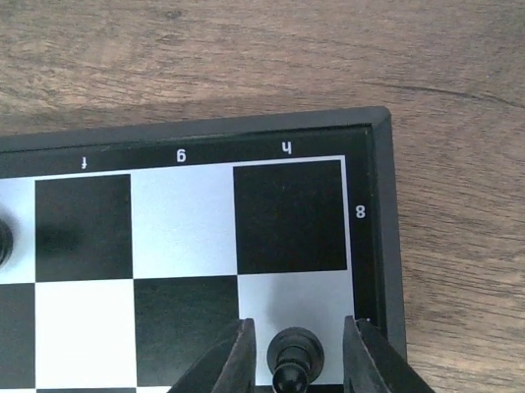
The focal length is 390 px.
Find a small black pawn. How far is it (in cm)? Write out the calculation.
Position in the image: (295, 351)
Edges: (268, 364), (322, 364)
Size in the image = 322 − 268 = 54 px
Physical size ≈ 1.5 cm
Depth = focal length × physical size ÷ size in the image = 390 × 1.5 ÷ 54 = 10.8 cm
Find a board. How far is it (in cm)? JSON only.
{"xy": [159, 233], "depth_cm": 11.4}
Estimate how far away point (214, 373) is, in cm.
6.5
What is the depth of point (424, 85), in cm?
12.6
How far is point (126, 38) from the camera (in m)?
0.137
